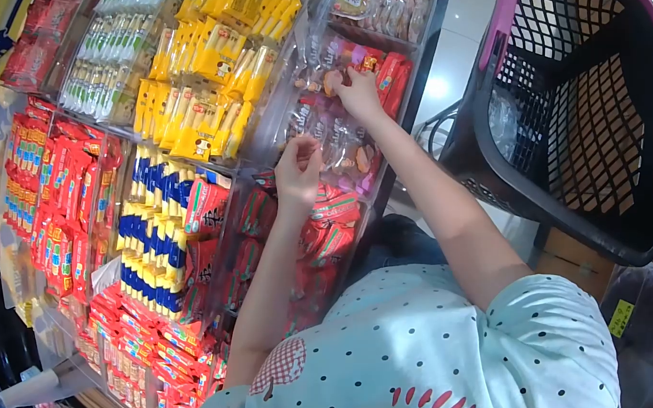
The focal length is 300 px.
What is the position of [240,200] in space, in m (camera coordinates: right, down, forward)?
(-0.146, -0.005, 0.490)

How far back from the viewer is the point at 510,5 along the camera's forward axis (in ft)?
0.802

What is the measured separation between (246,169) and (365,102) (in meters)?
0.263

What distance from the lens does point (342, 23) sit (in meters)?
0.500

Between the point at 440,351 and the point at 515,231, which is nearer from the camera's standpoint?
the point at 440,351

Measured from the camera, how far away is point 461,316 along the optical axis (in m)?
0.204

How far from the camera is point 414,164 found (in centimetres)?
36.8

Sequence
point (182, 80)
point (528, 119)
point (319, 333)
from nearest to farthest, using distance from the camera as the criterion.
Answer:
1. point (319, 333)
2. point (182, 80)
3. point (528, 119)

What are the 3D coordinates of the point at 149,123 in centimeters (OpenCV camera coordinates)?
(-27.8, -12.3, 39.3)

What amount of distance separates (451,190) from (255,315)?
308 mm

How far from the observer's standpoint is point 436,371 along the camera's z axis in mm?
177

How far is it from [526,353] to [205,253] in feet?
1.393

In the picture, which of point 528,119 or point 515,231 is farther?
point 515,231

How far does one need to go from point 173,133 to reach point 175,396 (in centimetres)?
80.5

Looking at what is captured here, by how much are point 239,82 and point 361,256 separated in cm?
43.0

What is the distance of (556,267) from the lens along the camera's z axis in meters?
1.010

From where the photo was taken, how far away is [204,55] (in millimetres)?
356

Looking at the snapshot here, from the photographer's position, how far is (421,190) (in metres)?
0.364

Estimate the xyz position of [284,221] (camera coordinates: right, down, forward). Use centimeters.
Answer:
(-5.6, 2.3, 39.0)

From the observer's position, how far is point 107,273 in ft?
1.411

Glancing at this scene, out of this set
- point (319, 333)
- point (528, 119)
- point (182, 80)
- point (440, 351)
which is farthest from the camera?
point (528, 119)

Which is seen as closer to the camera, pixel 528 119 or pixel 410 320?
pixel 410 320

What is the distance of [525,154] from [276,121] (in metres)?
0.649
